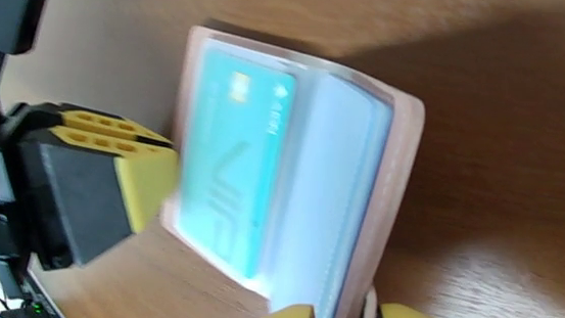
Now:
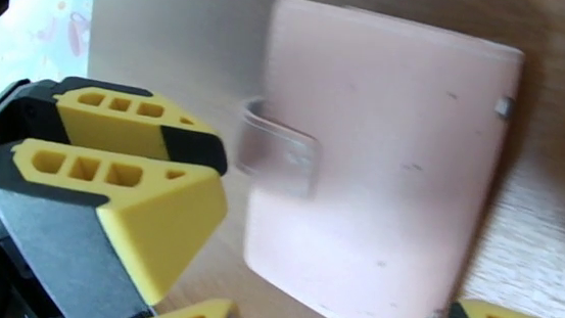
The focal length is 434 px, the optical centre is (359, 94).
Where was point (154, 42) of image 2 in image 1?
[59, 54]
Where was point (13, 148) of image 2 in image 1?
moved
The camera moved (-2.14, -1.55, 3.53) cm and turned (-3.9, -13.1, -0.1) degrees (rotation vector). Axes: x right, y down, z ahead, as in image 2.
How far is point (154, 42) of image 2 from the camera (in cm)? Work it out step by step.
Same point in image 1: (59, 54)
Lens distortion: too large to triangulate
Depth: about 31.3 cm
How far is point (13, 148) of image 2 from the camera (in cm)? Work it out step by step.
Same point in image 1: it moved, so can't triangulate
Depth: about 9.0 cm
